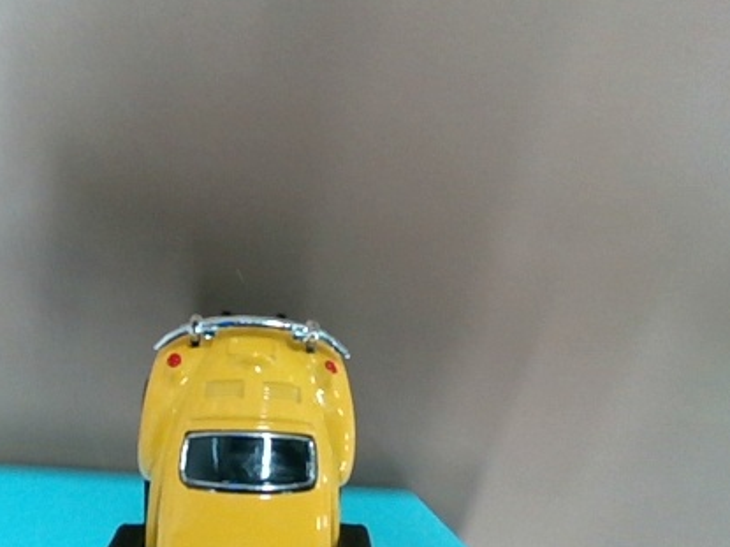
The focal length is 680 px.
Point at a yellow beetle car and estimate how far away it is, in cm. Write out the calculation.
Location: (248, 421)
Opposite edges: (147, 516), (339, 519)
Size in pixels = sqrt((339 - 147)**2 + (519 - 516)**2) = 192 px
Physical size ~ 4.1 cm
Depth = focal length * physical size / size in pixels = 680 * 4.1 / 192 = 14.5 cm
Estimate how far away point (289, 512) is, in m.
0.14
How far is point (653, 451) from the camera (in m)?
0.44
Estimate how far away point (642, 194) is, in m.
0.37
